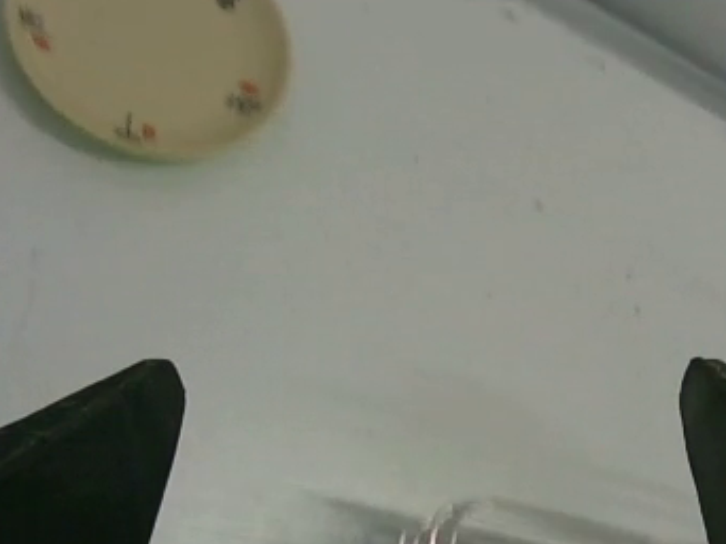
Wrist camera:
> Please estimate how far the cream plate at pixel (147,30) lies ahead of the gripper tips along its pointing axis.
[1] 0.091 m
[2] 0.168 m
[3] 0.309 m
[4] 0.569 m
3
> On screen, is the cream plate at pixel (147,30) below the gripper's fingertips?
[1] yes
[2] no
2
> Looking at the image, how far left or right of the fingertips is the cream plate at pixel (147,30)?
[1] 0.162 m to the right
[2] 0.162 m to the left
2
